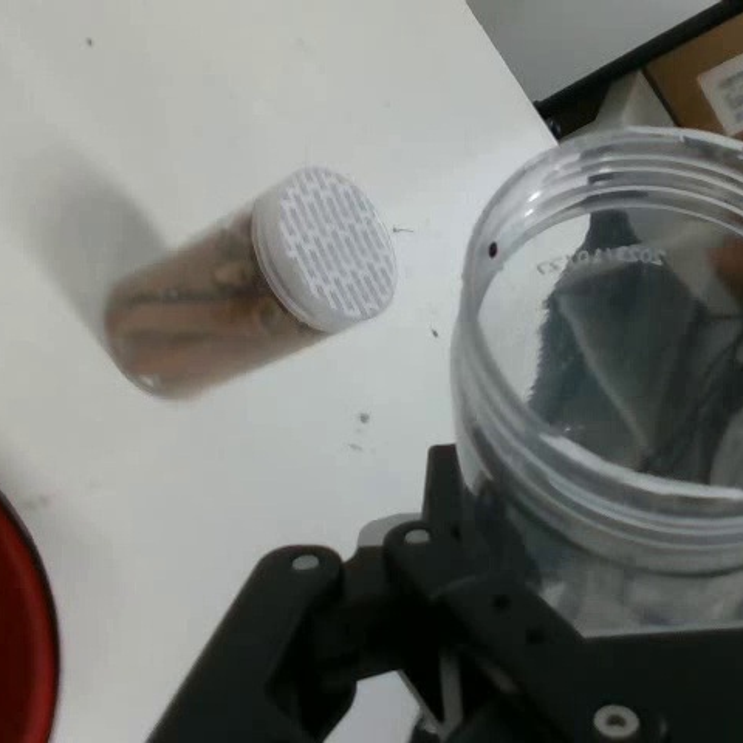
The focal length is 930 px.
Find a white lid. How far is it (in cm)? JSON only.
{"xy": [321, 239], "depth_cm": 36.1}
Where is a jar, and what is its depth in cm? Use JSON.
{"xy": [297, 267], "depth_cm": 34.7}
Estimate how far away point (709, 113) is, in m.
1.312
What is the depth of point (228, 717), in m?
0.102
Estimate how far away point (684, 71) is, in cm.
128.2
